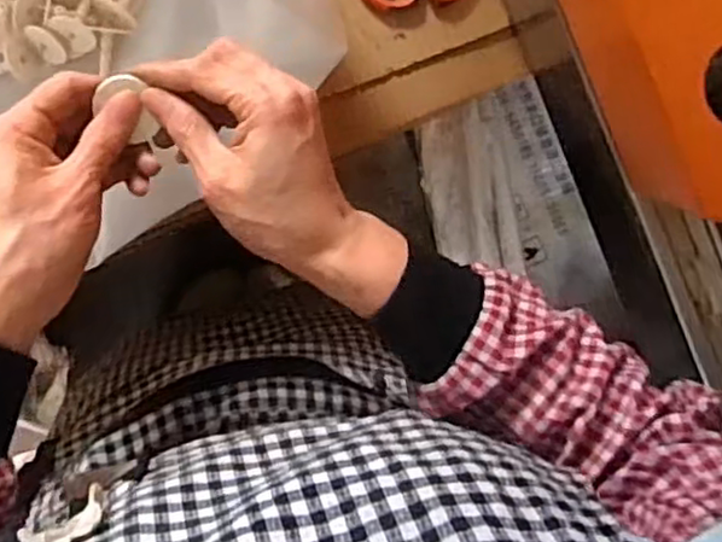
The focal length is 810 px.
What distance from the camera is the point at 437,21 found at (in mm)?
661

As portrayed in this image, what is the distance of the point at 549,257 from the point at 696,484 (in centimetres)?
111.2

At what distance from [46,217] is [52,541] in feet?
0.454

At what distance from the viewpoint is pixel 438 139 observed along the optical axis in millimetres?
1100

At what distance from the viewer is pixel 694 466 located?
15.10 inches

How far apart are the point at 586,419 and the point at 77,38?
0.441 meters

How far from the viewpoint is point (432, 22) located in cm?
66.1

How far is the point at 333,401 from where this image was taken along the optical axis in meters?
0.508

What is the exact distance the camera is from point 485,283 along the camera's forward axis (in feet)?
1.415

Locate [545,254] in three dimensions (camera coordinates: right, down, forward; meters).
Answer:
(0.326, -0.037, 1.461)

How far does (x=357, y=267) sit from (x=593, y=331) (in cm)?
13.9

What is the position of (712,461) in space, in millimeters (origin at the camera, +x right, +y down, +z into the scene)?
(157, 83, 382)

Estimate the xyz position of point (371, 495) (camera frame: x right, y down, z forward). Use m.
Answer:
(0.003, 0.084, 0.321)

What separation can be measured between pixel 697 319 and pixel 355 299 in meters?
0.354

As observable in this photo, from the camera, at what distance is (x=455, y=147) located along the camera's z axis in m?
1.085

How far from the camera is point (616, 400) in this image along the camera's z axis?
423 mm

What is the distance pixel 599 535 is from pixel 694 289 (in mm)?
384

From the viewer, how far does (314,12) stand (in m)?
0.553
